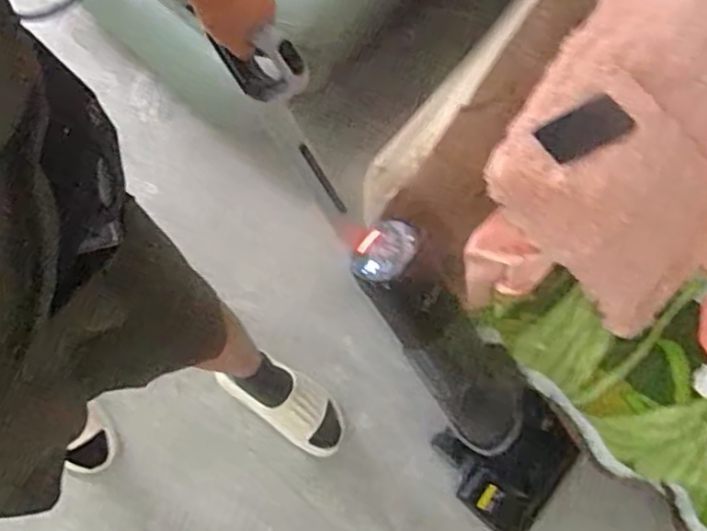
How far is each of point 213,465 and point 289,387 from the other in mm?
228

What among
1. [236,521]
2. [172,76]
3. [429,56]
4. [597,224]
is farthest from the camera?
[429,56]

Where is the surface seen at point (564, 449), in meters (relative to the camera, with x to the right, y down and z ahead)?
(0.431, 0.375, 1.491)

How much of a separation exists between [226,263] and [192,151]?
29.2 cm

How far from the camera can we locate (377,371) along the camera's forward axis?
5.124 feet

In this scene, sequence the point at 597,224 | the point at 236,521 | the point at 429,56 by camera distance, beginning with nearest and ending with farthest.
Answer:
the point at 597,224
the point at 236,521
the point at 429,56

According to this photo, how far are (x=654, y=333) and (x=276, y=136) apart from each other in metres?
0.900

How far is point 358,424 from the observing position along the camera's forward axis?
1542mm

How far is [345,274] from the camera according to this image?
1.585 meters

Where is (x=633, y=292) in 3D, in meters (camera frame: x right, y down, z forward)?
(0.481, 0.041, 1.235)

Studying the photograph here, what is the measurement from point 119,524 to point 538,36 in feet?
4.227

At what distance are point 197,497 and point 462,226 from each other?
785mm

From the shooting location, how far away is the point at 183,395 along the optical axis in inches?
58.03

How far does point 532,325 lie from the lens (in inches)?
48.83

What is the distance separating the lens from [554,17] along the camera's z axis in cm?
133.3

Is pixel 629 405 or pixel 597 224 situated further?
pixel 629 405

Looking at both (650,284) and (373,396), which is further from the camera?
(373,396)

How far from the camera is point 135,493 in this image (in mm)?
1389

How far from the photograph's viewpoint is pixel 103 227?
0.412 m

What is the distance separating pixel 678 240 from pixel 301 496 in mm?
881

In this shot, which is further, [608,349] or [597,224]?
[608,349]

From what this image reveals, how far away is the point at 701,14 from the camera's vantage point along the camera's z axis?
1.282 metres

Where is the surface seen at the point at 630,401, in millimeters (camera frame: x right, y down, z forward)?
(475, 231, 1257)
